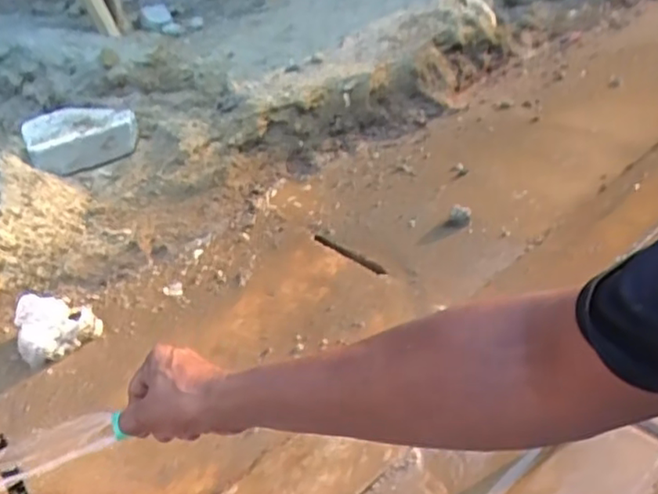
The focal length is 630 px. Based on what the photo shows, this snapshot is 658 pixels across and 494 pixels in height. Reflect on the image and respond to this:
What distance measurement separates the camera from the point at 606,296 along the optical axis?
0.986ft

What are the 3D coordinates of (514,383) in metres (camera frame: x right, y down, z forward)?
(0.104, 0.076, 0.352)

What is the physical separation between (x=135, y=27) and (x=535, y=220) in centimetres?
114.6

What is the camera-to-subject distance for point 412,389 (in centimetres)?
39.0

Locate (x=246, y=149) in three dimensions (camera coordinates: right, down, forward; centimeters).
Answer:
(-16.8, -19.8, 127.1)

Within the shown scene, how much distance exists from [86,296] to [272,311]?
33.7 cm

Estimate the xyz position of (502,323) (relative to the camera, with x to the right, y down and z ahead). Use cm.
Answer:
(10.1, 4.4, 36.4)

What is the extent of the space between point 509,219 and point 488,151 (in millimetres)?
215

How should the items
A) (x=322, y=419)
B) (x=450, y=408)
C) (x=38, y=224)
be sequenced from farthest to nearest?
(x=38, y=224), (x=322, y=419), (x=450, y=408)

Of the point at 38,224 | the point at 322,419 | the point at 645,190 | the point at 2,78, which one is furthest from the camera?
the point at 2,78

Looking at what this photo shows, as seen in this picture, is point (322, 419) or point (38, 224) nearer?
point (322, 419)

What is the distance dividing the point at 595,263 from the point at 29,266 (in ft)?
2.991

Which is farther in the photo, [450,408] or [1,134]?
[1,134]

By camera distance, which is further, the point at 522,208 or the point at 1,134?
the point at 1,134

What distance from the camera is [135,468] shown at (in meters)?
0.771

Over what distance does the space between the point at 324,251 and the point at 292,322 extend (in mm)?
174

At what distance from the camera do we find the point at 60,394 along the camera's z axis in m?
0.887

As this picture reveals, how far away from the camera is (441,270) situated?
0.967 metres

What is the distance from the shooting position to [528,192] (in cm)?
106.6

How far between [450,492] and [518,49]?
3.235ft

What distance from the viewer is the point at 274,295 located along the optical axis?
3.289ft

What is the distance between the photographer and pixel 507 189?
108.6cm

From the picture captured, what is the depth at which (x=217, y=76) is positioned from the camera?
4.584ft
